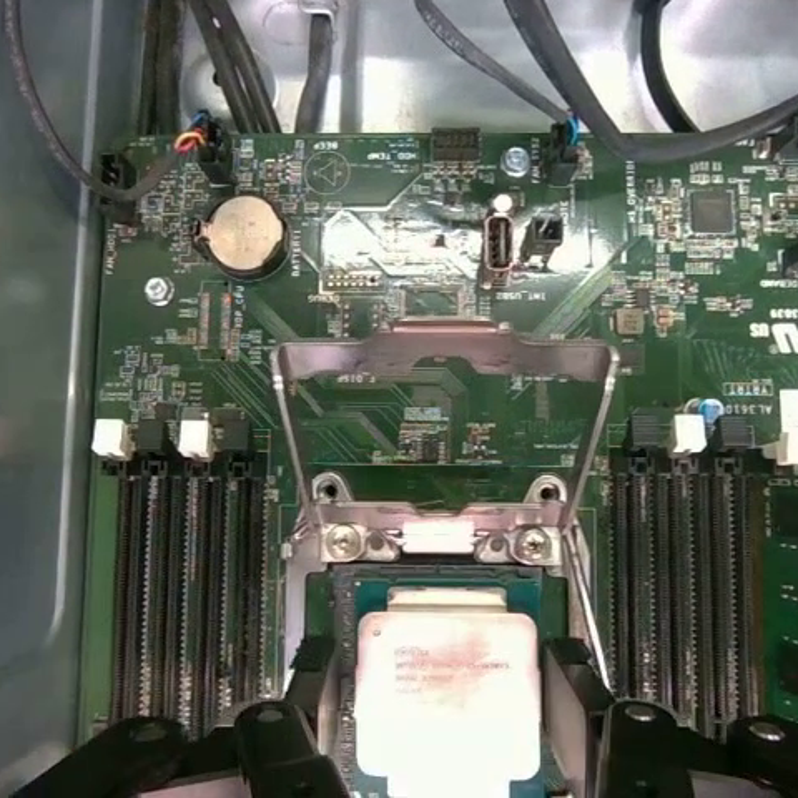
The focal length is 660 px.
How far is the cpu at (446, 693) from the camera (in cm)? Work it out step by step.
Real size ~ 4.3 cm
Opposite edges: (354, 693), (541, 693)
Apparent size = 541 - 354 = 187 px
Depth = focal length * real size / apparent size = 660 * 4.3 / 187 = 15.2 cm
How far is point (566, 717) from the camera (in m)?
0.128
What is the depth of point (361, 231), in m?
0.175
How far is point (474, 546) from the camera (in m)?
0.157
